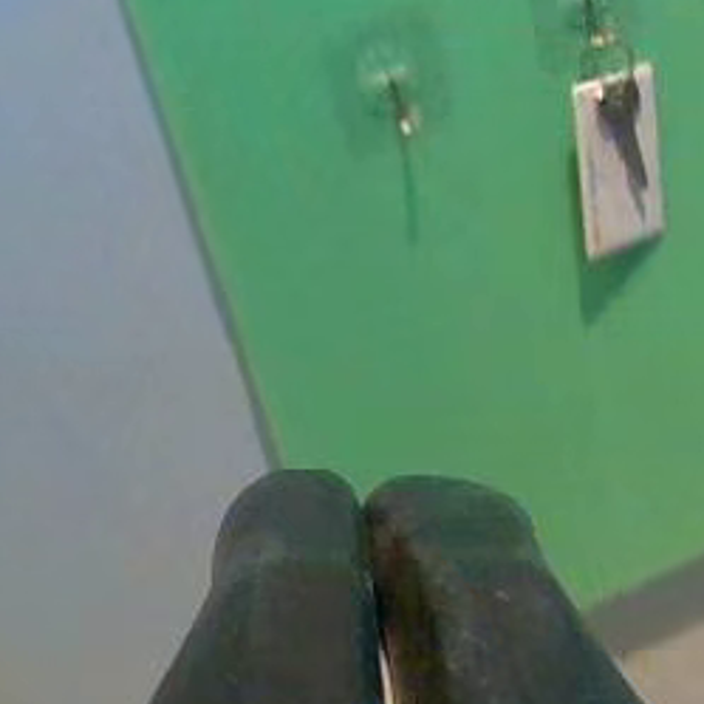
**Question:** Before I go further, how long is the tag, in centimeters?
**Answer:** 8.0 cm.

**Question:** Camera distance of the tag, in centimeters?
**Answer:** That's 51.8 cm.

